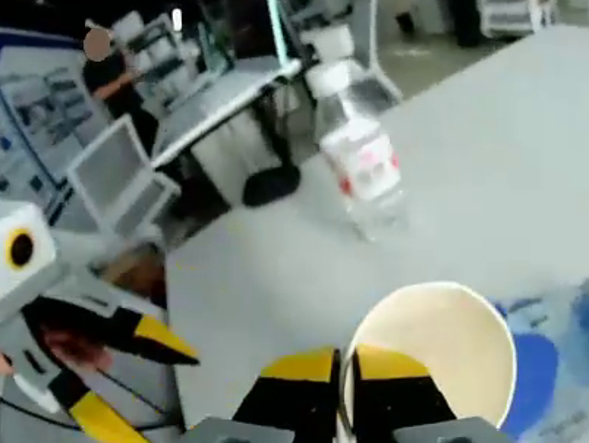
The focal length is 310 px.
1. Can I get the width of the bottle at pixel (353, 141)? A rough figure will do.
Approx. 0.05 meters.
